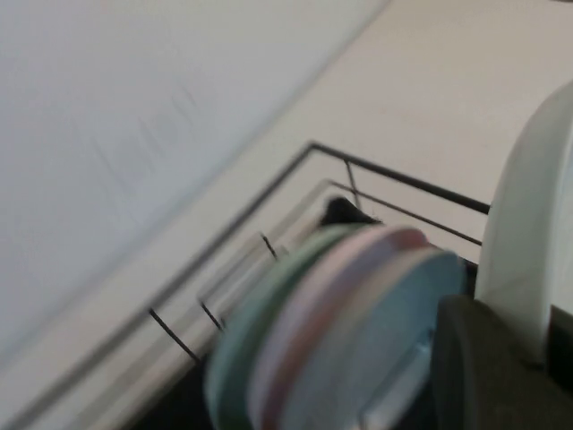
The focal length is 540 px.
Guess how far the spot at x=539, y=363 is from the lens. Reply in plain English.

It's roughly 94mm from the lens.

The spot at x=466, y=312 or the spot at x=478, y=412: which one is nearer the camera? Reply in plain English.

The spot at x=478, y=412 is the nearer one.

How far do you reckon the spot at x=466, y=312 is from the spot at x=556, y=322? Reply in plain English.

roughly 16mm

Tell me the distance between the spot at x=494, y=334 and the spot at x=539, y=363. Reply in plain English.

My estimate is 8mm.

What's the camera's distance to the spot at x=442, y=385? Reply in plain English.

Depth: 109mm.

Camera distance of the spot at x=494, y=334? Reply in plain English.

I'd estimate 98mm.

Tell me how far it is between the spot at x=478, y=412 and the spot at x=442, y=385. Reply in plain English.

Straight line: 34mm.

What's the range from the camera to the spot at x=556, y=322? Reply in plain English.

The depth is 99mm.

